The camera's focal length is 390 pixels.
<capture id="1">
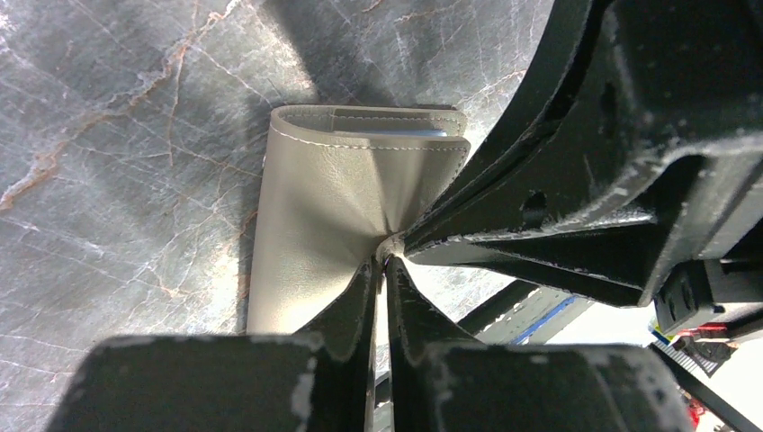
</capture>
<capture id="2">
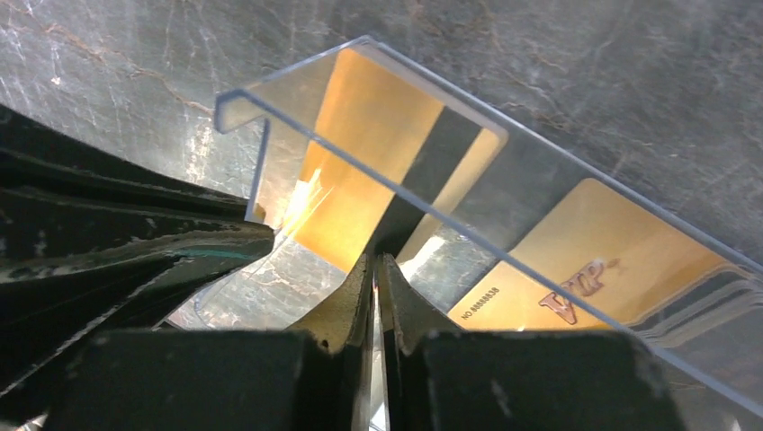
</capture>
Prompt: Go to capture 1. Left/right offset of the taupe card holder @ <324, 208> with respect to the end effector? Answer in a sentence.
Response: The sideways correction needed to align the end effector with the taupe card holder @ <324, 208> is 18 millimetres to the left.

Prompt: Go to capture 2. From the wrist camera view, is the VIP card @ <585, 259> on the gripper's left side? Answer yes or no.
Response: no

